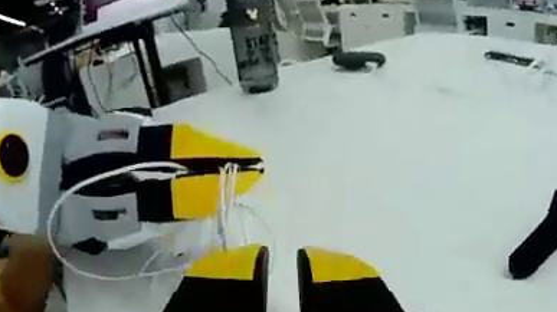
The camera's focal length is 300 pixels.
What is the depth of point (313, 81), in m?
0.56
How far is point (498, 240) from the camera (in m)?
0.14
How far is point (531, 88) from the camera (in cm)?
39.1
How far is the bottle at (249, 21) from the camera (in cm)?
50.2
